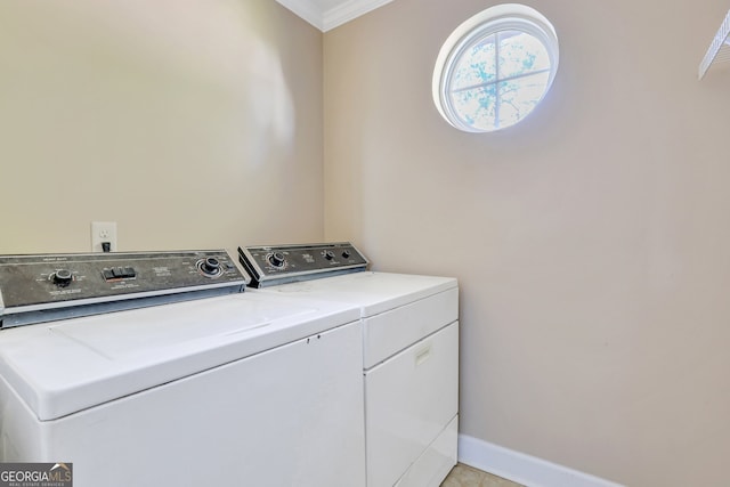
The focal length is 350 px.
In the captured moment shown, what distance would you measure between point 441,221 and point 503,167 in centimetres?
37

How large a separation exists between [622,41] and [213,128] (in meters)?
1.66

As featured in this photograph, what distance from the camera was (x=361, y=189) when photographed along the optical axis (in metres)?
2.03

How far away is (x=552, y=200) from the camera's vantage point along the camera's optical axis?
4.74ft

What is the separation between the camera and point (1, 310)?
0.81 metres

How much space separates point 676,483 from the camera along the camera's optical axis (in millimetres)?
1257

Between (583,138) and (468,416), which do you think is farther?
(468,416)

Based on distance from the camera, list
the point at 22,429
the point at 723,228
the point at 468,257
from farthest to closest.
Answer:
1. the point at 468,257
2. the point at 723,228
3. the point at 22,429

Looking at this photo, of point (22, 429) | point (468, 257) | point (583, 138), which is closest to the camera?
point (22, 429)

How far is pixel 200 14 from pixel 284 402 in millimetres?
1635

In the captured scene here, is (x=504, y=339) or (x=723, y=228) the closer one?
(x=723, y=228)

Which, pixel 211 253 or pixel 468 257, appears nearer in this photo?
pixel 211 253

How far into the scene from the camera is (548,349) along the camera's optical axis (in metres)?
1.48

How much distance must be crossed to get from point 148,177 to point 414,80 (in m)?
1.31

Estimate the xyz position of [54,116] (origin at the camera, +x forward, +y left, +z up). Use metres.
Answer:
(1.14, 1.00, 0.41)

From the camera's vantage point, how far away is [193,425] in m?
0.62

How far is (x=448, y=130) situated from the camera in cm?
171

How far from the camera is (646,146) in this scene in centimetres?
127

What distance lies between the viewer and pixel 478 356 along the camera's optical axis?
1.65 meters

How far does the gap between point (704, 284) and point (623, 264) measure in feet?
0.75

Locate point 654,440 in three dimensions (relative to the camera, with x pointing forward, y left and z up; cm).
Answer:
(129, -105, -72)

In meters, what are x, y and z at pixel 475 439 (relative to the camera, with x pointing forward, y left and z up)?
(1.66, -0.52, -0.92)

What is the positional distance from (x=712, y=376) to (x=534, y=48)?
1.48m
